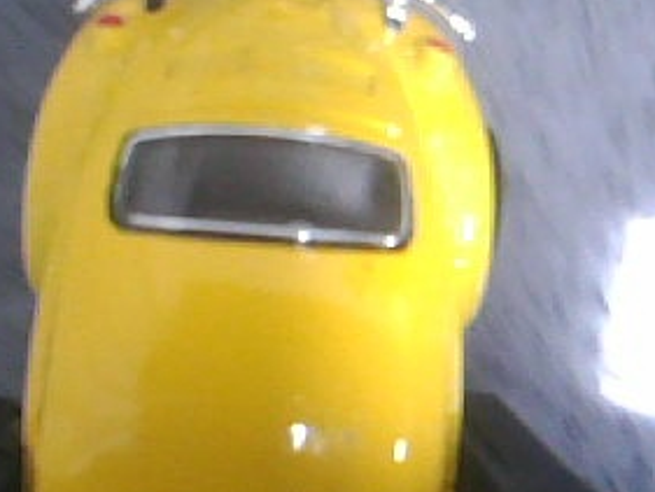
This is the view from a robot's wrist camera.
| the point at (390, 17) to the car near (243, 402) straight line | 1.7 inches |
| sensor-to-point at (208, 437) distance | 3.6 inches |
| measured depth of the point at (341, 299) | 3.7 inches |
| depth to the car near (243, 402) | 3.6 inches |
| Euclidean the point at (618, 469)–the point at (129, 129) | 3.6 inches |
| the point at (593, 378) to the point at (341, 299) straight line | 2.9 inches |
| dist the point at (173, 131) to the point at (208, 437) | 1.0 inches |
